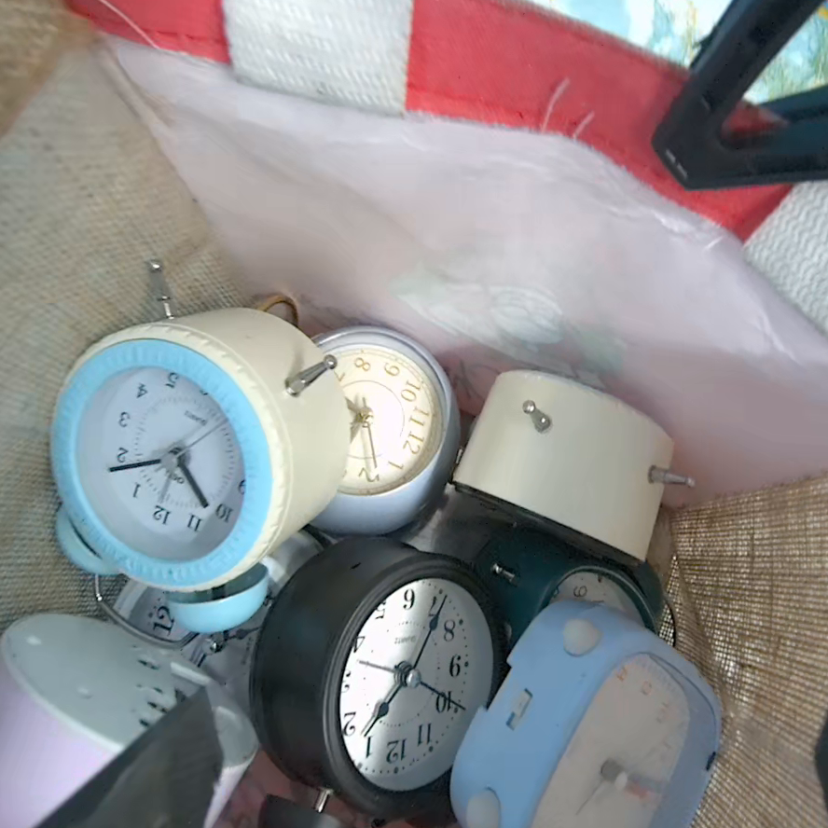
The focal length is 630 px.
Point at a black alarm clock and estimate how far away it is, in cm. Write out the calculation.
Position in the image: (379, 654)
Edge pixels: (259, 637), (477, 710)
Apparent size = √((477 − 259)² + (710 − 637)²) = 230 px
Real size ≈ 8.7 cm
Distance from the camera = focal length × real size / apparent size = 630 × 8.7 / 230 = 23.8 cm
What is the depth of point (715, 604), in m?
0.257
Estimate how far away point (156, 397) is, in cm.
20.8
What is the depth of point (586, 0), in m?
0.434
